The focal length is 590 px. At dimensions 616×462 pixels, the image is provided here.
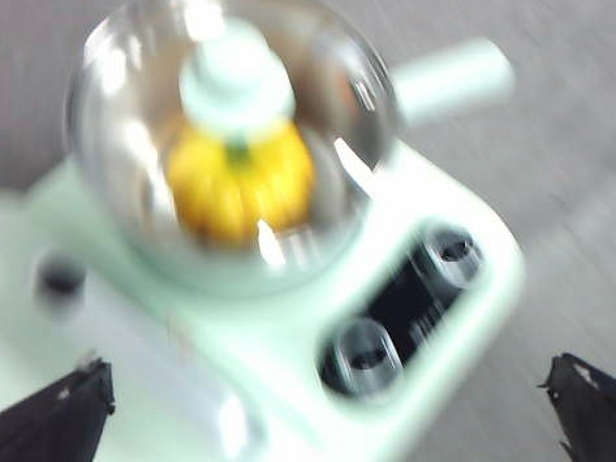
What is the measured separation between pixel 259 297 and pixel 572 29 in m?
0.385

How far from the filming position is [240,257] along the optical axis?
261mm

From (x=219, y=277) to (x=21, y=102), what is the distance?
0.261 m

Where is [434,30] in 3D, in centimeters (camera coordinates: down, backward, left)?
(-17.2, -50.4, -10.8)

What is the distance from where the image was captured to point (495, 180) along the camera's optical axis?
0.451 m

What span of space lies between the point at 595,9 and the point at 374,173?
0.376 meters

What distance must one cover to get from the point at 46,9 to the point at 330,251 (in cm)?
34.1

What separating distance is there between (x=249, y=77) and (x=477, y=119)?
0.276 metres

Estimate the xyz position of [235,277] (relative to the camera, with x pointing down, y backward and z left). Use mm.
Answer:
(23, -285, 35)

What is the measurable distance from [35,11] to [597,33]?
1.545ft

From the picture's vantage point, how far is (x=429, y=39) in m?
0.499

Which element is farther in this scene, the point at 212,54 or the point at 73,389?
the point at 212,54

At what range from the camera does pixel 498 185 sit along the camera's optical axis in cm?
44.9

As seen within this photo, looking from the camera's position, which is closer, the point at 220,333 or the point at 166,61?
the point at 166,61

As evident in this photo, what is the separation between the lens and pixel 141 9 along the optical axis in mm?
297

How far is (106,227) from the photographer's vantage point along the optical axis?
349 millimetres

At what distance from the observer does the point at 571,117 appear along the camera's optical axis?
1.571ft

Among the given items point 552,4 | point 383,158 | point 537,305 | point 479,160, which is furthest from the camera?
point 552,4

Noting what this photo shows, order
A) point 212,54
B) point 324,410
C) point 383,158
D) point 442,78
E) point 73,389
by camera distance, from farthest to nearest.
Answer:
point 442,78 > point 324,410 > point 383,158 > point 212,54 > point 73,389

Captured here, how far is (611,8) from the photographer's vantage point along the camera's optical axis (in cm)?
52.7

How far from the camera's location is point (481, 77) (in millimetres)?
347

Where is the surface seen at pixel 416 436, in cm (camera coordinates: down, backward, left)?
(13.1, -37.4, -6.9)

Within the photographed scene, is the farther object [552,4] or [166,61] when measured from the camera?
[552,4]
